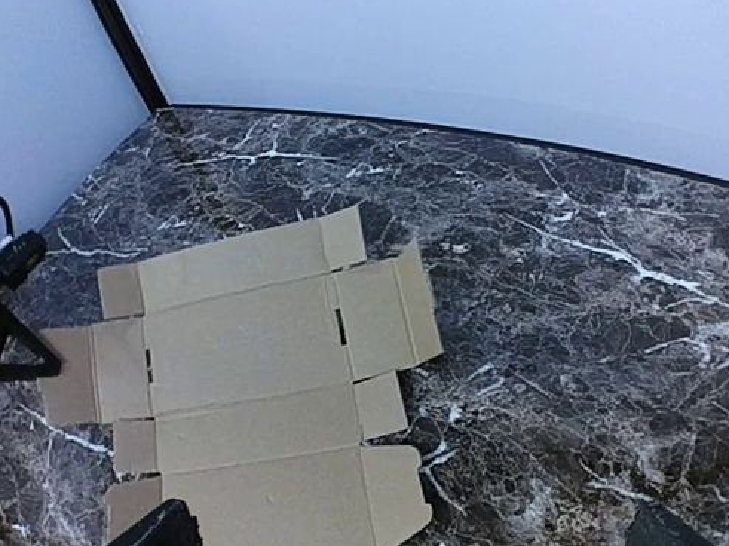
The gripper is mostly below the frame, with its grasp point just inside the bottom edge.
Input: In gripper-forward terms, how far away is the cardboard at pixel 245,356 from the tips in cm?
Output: approx. 28.7 cm
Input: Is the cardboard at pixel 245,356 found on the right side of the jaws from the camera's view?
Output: no
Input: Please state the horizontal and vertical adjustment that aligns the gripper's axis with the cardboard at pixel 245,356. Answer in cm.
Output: left: 14.5 cm, then down: 15.3 cm
